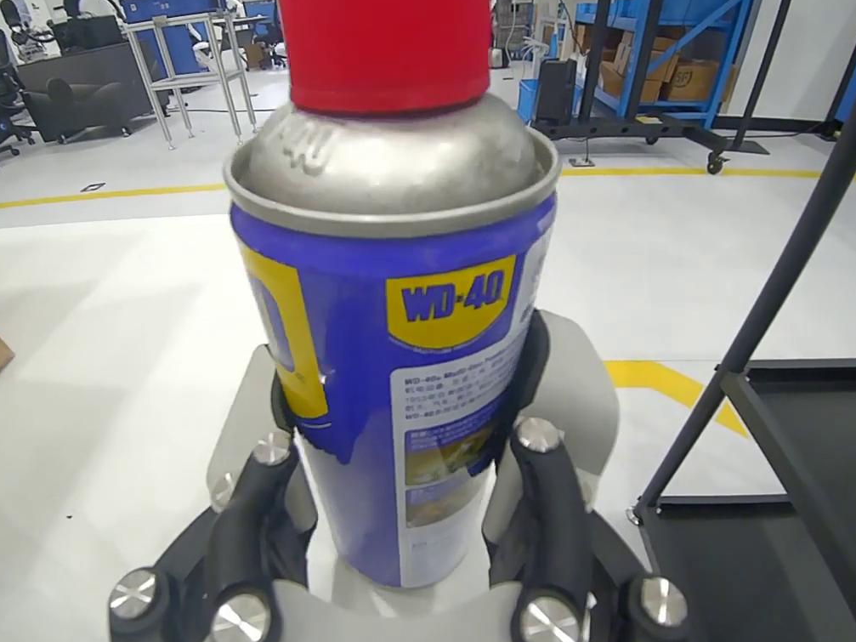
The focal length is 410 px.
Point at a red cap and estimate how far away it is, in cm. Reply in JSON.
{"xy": [384, 8], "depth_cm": 5.7}
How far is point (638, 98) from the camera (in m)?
2.27
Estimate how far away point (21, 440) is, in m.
0.23
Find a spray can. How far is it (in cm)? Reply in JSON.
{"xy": [392, 274], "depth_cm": 6.5}
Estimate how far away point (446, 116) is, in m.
0.07
